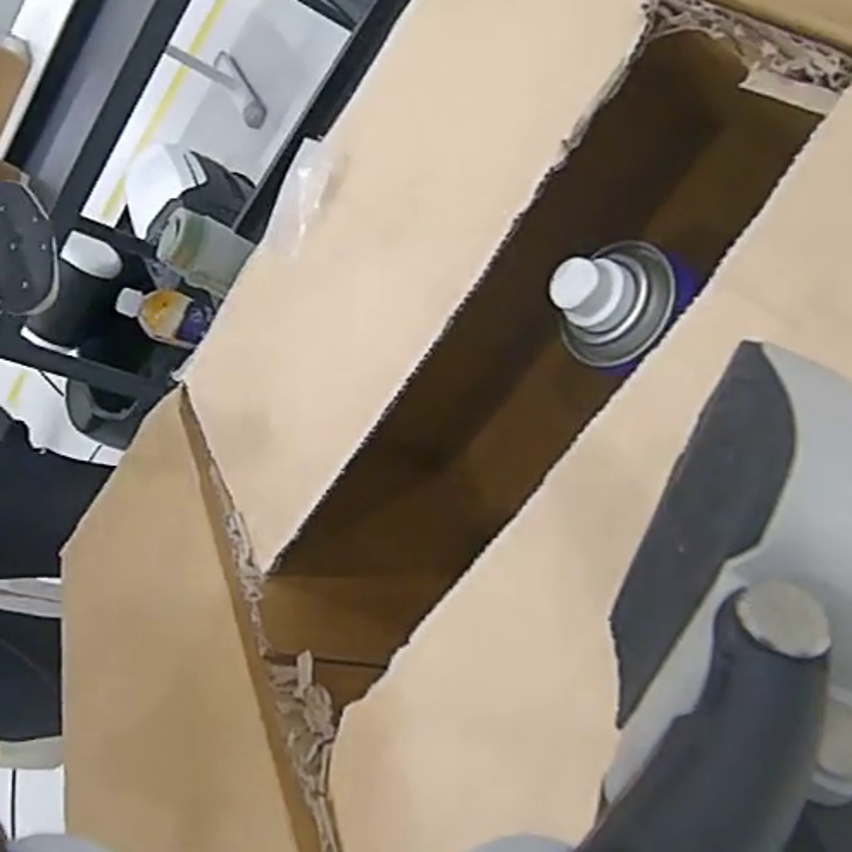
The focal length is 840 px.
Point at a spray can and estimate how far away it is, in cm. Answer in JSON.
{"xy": [611, 299], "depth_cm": 26.1}
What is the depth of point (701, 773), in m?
0.064
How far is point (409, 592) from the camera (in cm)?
33.8
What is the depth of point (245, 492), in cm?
31.9
